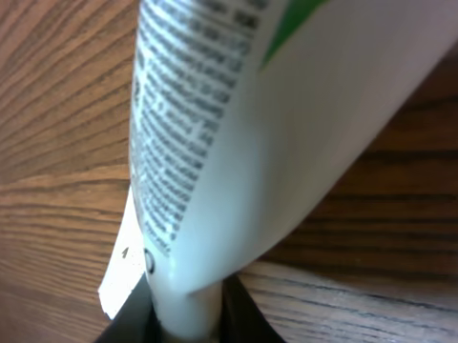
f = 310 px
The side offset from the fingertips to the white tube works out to 1.4 centimeters to the right.
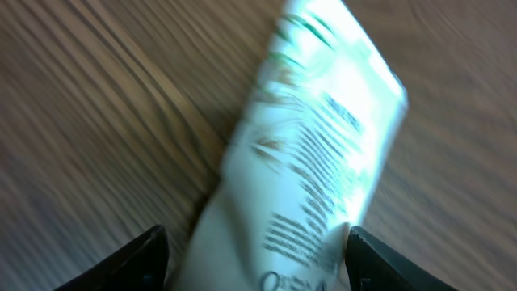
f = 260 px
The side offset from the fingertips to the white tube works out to 1.7 centimeters to the right.
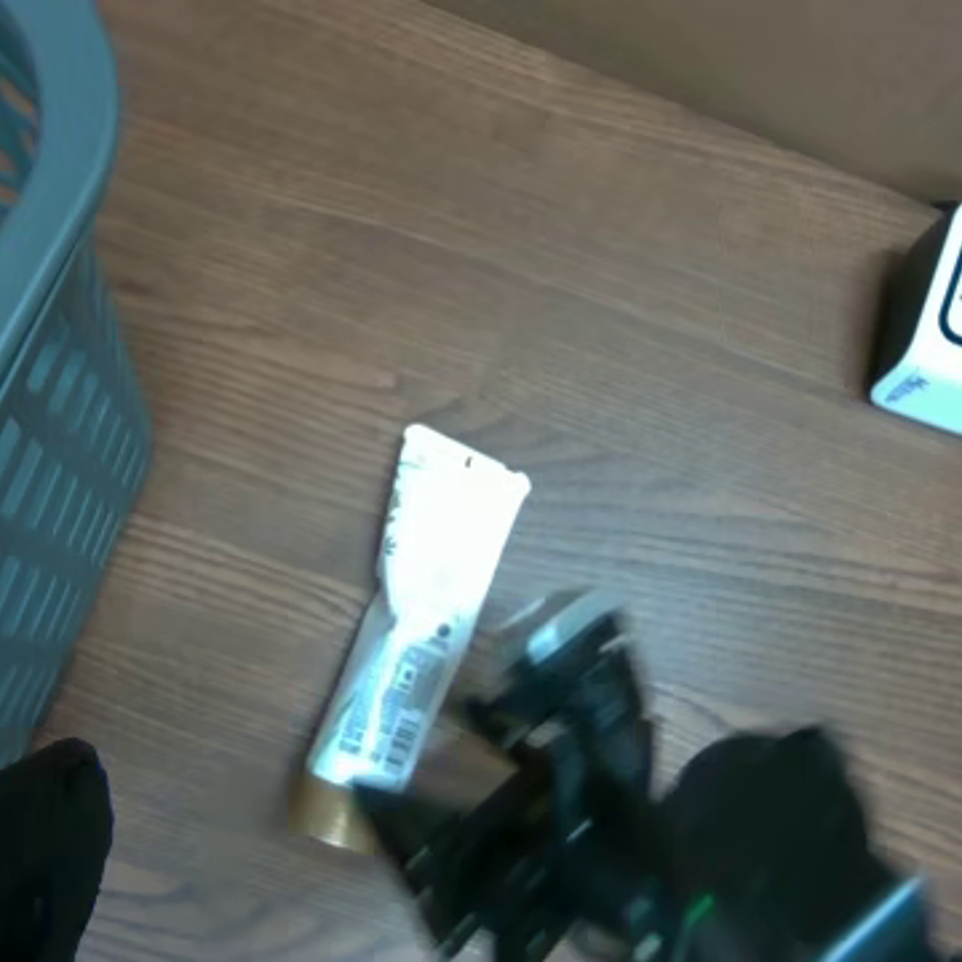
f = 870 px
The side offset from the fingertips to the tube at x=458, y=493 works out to 5.0 centimeters to the left.
